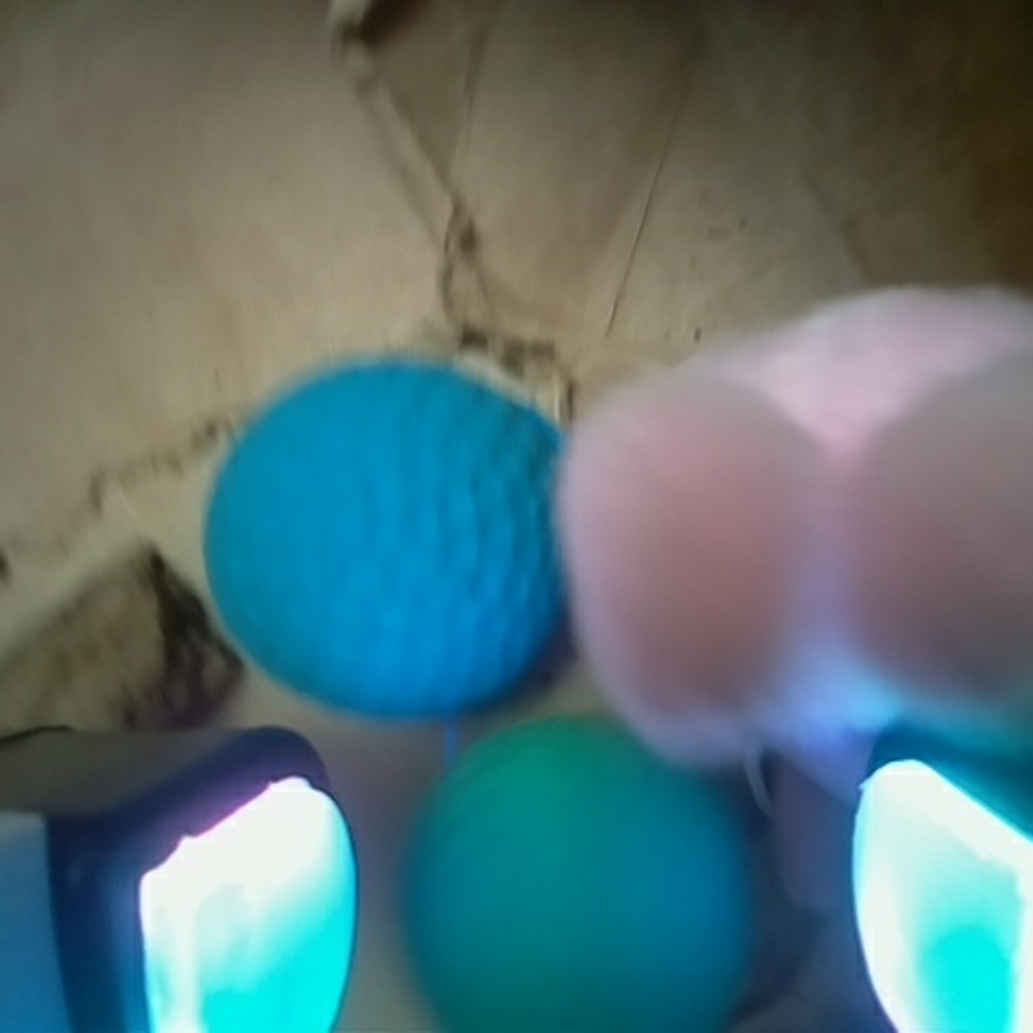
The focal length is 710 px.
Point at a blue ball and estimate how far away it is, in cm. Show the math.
Location: (384, 549)
Endpoints: (381, 362), (385, 715)
Size in pixels = √((385 - 381)² + (715 - 362)²) = 353 px
True size ≈ 4.1 cm
Distance = focal length · true size / size in pixels = 710 · 4.1 / 353 = 8.2 cm
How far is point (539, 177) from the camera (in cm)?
10.0
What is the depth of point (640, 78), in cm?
10.1
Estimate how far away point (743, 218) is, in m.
0.101
